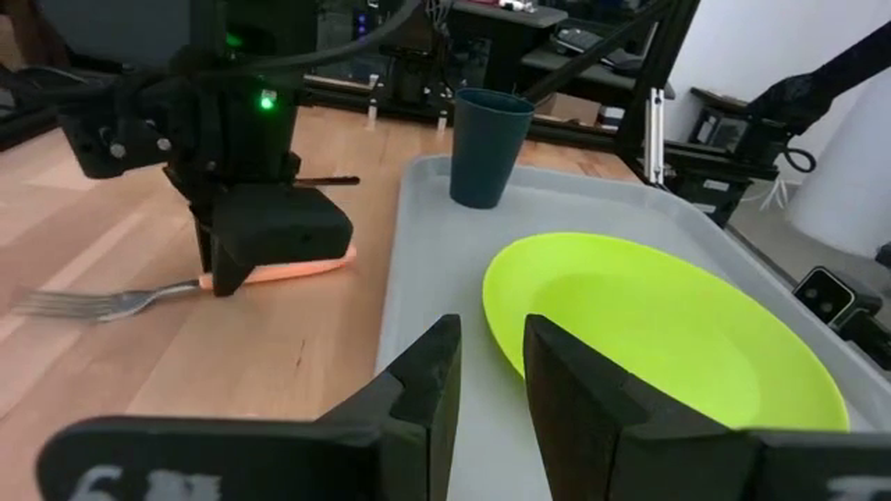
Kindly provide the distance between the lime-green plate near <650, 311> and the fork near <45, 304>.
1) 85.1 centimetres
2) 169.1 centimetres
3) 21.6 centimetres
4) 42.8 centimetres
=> 4)
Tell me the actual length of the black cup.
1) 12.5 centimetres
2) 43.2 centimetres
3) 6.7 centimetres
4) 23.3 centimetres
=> 1)
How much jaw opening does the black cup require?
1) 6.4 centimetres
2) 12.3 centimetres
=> 1)
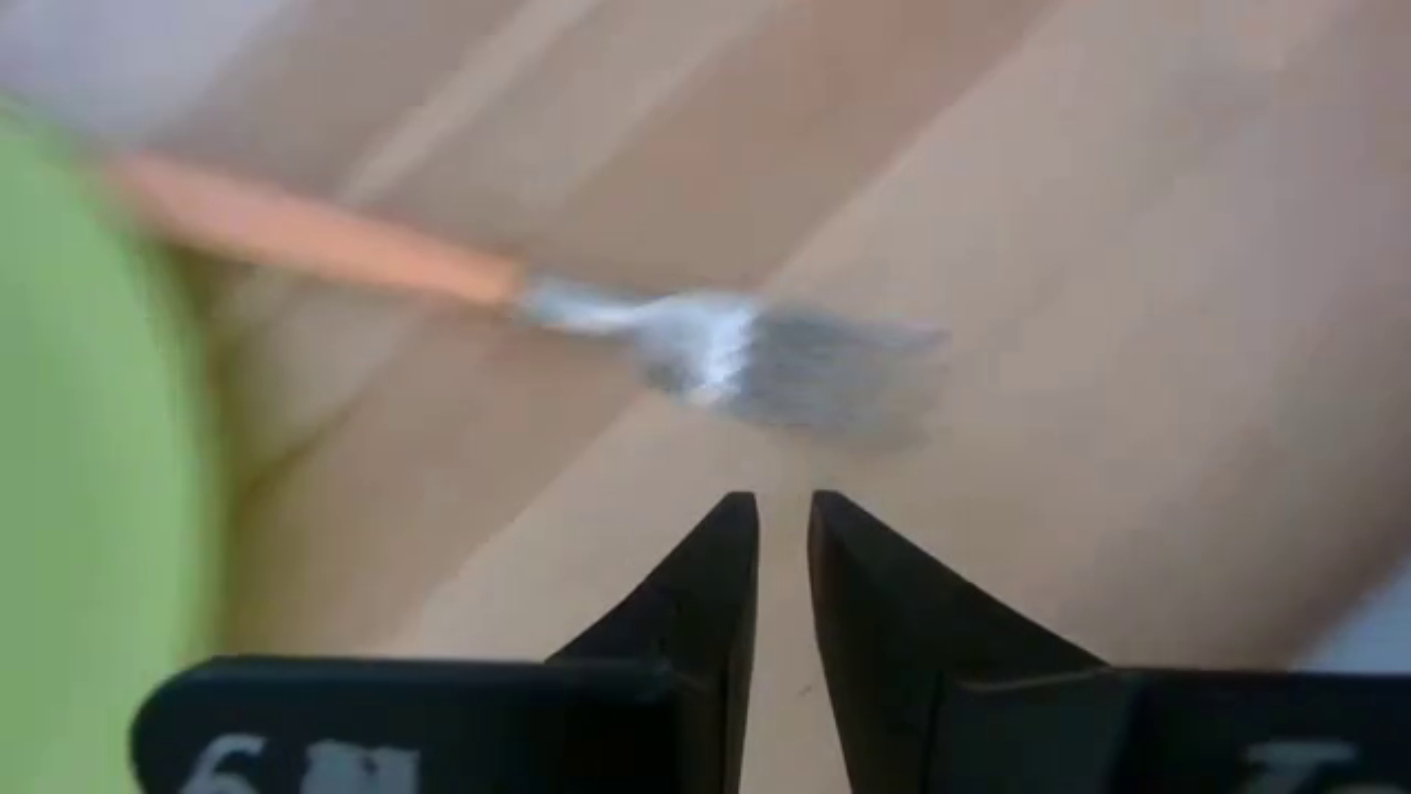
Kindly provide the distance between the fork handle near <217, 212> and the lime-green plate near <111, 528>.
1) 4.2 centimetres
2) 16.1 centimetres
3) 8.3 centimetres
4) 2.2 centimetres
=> 3)
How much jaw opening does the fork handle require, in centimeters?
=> 1.8 centimetres
